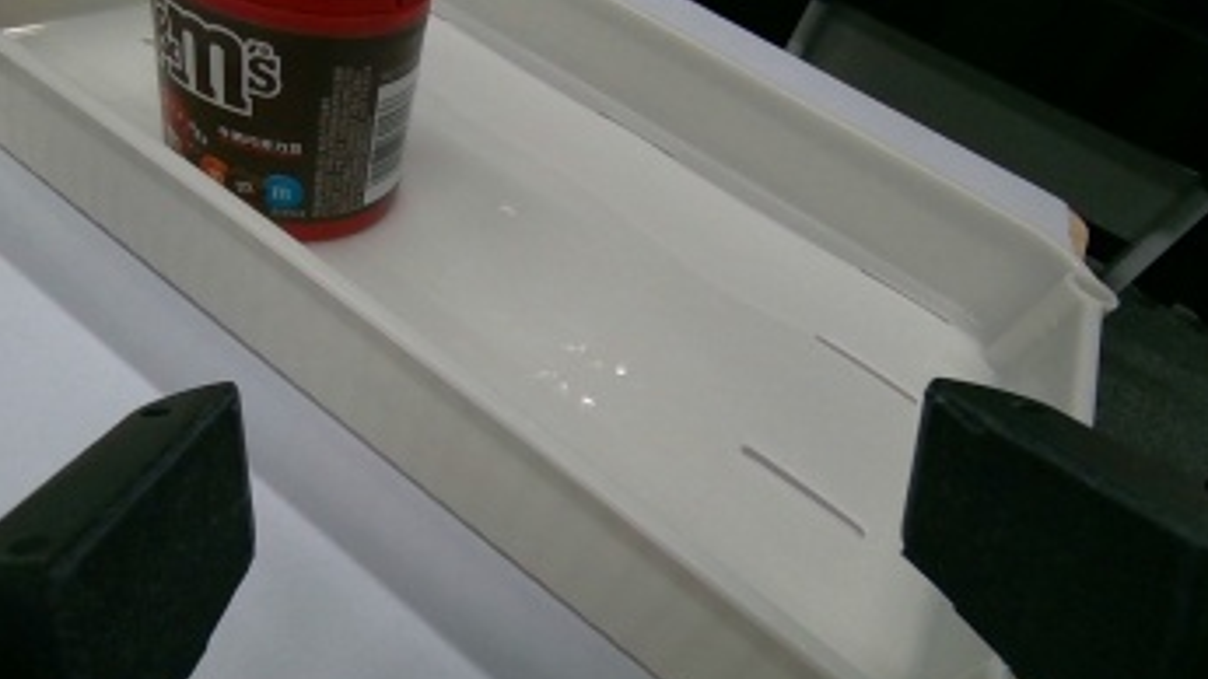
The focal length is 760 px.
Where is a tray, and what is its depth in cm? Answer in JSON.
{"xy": [684, 264], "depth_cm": 24.9}
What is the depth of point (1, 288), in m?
0.173
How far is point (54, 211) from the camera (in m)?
0.193
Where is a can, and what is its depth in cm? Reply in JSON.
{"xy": [292, 19], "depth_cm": 16.0}
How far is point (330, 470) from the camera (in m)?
0.164
